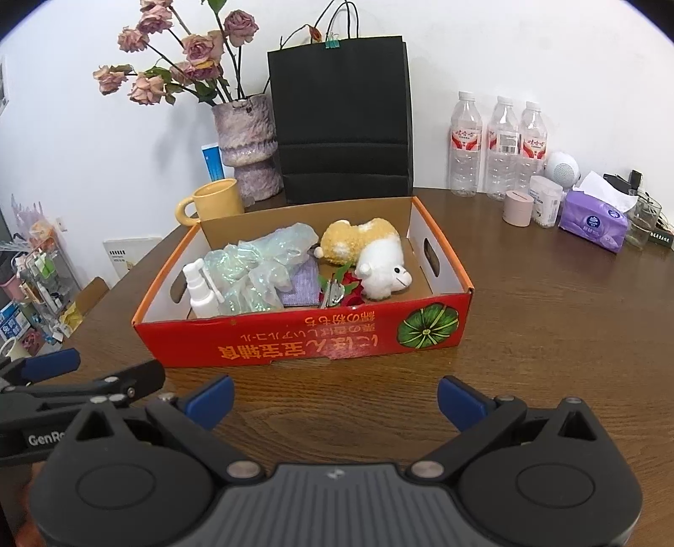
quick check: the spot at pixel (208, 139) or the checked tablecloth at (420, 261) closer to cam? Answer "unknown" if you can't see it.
unknown

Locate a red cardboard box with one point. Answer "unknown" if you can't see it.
(295, 336)

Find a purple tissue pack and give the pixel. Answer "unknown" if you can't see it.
(594, 221)

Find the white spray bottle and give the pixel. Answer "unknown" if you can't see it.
(200, 290)

